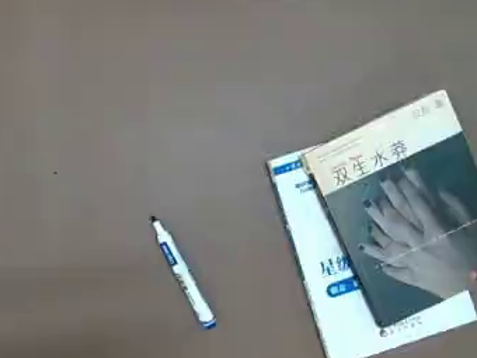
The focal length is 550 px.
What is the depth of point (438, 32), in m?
0.60
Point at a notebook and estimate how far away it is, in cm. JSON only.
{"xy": [400, 183], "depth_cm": 58.0}
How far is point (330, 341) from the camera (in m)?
0.60
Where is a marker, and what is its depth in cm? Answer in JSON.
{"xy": [173, 254], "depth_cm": 58.8}
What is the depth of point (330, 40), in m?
0.60
